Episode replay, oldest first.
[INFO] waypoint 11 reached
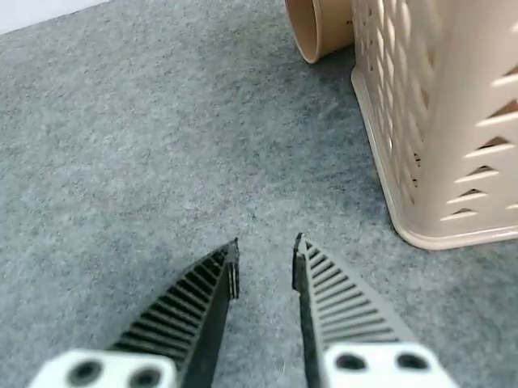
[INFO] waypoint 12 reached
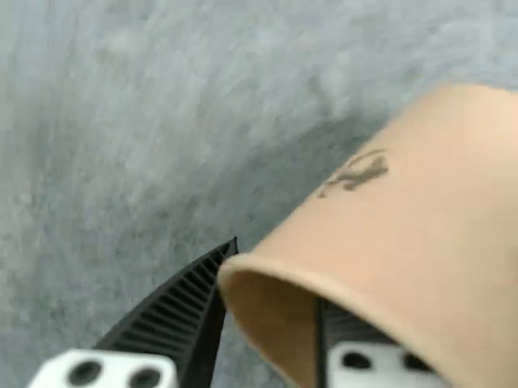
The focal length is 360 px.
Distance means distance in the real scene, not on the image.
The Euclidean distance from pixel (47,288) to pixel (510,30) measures 8 in.
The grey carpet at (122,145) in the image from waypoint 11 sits 11 in from the camera.
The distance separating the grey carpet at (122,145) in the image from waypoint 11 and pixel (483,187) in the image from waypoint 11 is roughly 9 in.
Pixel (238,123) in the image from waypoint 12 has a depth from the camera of 6 in.
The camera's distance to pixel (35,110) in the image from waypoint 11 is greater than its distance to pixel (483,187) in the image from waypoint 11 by 8 in.
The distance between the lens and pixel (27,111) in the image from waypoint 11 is 13 in.
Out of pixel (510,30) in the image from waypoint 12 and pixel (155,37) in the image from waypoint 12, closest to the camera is pixel (510,30) in the image from waypoint 12.
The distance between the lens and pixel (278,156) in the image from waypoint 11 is 9 in.
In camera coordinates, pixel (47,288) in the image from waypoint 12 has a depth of 7 in.
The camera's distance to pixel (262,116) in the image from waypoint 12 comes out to 6 in.
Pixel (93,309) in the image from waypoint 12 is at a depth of 6 in.
